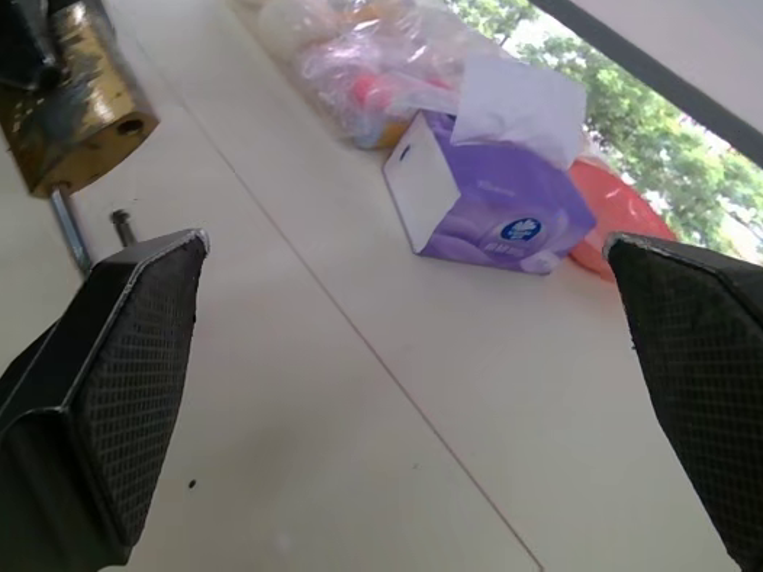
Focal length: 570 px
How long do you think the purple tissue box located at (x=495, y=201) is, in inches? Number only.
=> 6.3
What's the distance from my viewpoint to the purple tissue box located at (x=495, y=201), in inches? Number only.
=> 15.5
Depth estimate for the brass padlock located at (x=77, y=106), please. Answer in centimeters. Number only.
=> 10.6
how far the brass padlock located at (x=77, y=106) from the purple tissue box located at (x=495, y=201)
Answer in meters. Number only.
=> 0.333
